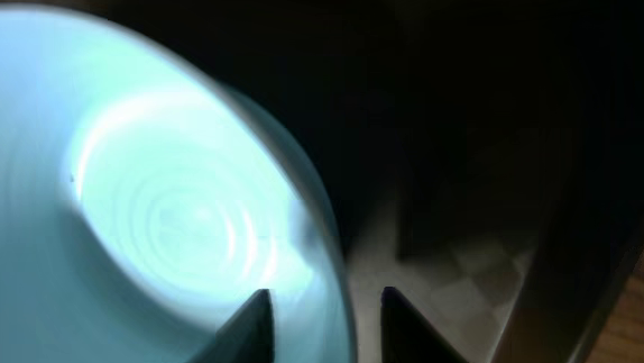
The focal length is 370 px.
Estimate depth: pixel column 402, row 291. 0.113 m
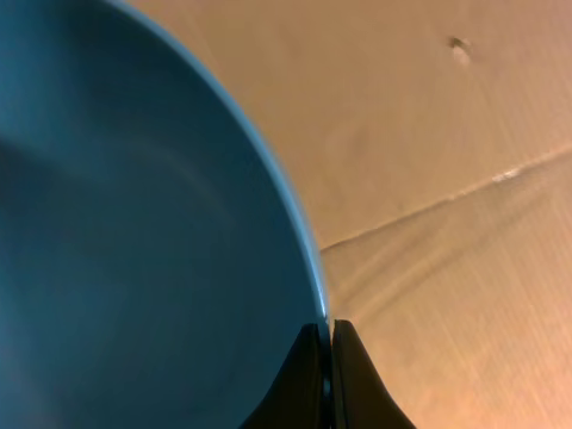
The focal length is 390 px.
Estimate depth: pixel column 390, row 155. 0.339 m
